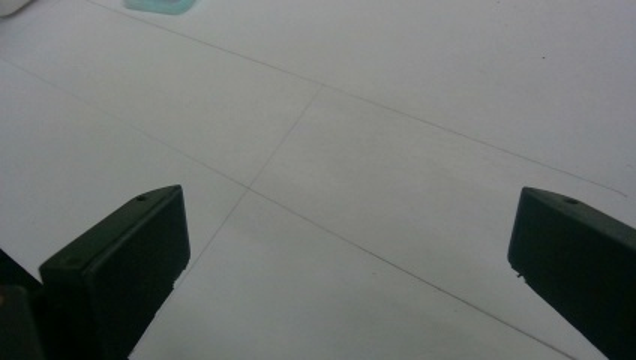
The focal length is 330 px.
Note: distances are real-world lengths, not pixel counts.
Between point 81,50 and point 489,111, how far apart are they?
33.9 centimetres

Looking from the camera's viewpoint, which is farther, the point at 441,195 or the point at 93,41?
the point at 93,41

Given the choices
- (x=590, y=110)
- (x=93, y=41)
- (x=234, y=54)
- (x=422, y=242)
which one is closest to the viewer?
(x=422, y=242)

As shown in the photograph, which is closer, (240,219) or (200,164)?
(240,219)

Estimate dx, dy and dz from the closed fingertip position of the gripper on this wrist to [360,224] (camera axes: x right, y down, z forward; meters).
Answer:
(0.016, 0.019, 0.073)

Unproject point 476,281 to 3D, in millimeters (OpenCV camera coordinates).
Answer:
(81, 52, 165)

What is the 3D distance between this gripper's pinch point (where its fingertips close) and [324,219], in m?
0.08

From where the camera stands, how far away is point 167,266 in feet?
0.26

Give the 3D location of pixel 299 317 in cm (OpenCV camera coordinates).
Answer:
(-0.9, 7.1, 16.8)

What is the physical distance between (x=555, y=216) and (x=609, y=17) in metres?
0.25

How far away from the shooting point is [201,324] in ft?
0.56

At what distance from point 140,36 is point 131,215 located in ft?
0.92

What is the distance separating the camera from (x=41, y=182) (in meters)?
0.23

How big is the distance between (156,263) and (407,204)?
144 millimetres

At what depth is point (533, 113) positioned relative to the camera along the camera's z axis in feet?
0.67

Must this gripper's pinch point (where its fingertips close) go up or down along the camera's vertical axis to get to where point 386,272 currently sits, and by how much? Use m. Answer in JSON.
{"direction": "down", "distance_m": 0.042}

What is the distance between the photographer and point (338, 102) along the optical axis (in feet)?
0.75

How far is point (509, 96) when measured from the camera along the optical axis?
0.697 feet

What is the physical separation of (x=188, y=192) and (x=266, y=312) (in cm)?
9.2

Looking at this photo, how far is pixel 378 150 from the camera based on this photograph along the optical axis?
0.21 meters

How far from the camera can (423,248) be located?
0.18 meters

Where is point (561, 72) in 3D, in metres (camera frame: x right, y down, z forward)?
(0.163, -0.071, 0.216)

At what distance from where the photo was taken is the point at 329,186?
0.20 m

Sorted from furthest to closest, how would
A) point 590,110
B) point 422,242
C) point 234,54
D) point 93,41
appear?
point 93,41
point 234,54
point 590,110
point 422,242

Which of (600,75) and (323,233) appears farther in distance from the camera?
(600,75)

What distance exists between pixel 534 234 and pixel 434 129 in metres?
0.13

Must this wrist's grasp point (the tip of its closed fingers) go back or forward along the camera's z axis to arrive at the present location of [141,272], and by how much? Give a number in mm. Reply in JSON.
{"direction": "back", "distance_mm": 43}
